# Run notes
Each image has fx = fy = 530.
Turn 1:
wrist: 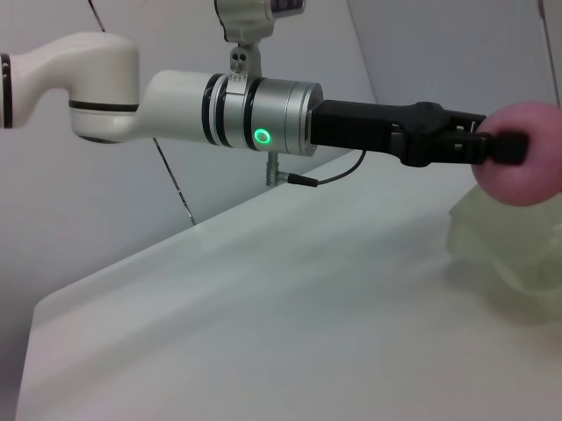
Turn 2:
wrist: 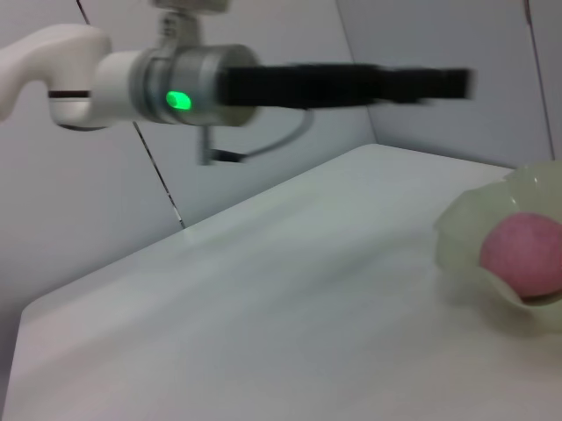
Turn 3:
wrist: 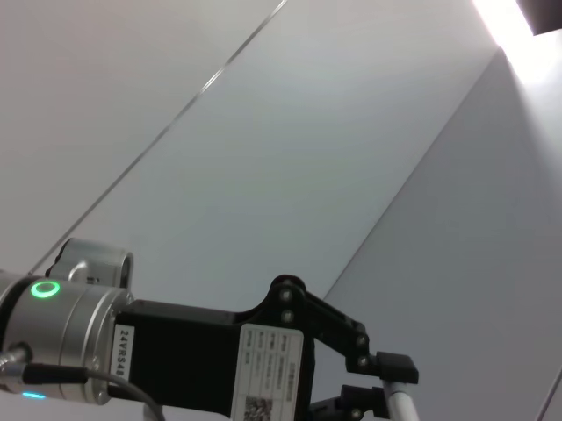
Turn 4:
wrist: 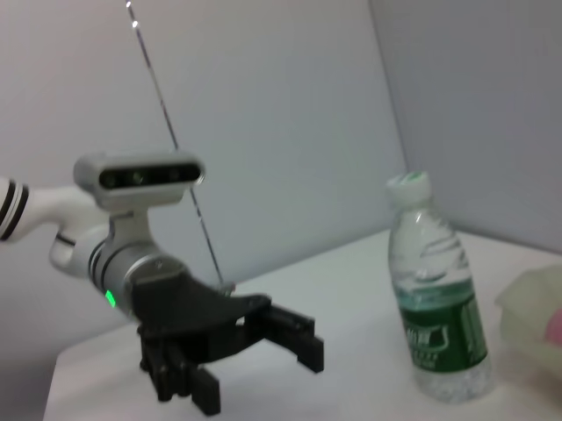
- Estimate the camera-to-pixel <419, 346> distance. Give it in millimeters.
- 402 millimeters
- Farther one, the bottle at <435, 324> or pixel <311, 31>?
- Pixel <311, 31>
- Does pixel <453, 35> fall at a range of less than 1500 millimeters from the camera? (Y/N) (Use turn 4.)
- Y
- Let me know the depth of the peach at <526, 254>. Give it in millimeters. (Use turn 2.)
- 369 millimeters
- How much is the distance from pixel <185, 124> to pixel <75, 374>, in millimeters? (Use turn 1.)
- 285 millimeters
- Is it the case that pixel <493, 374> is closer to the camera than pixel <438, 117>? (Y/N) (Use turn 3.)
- Y
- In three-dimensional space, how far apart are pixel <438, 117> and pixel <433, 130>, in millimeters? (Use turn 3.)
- 27 millimeters
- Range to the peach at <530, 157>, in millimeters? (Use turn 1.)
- 341 millimeters
